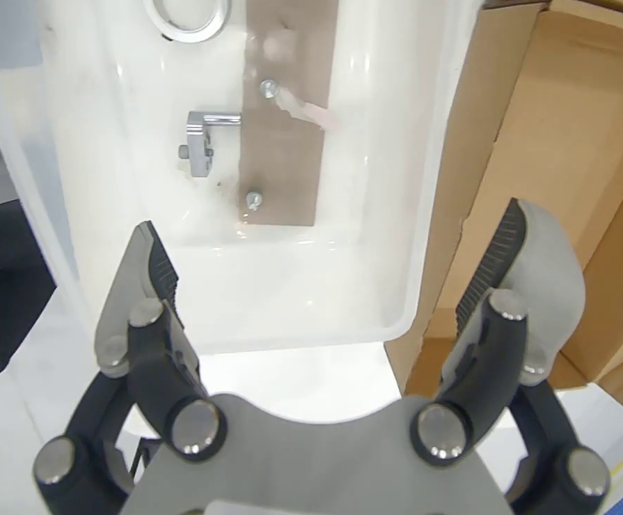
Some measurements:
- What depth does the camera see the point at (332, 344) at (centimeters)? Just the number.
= 22.3
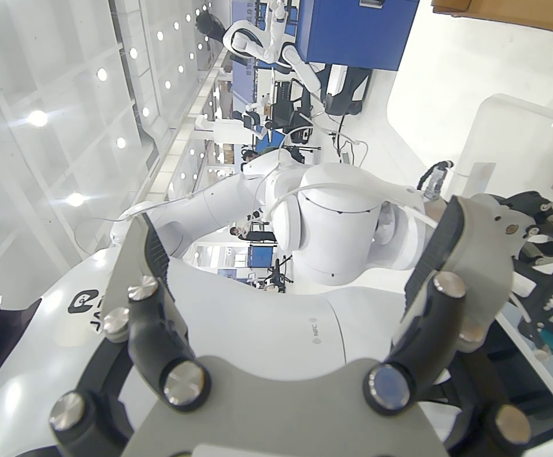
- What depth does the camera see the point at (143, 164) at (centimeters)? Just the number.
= 476.0
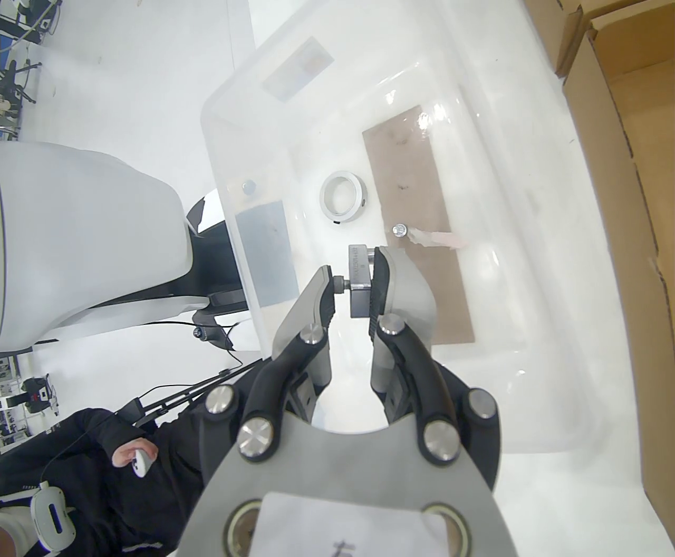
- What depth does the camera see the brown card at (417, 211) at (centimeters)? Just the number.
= 23.1
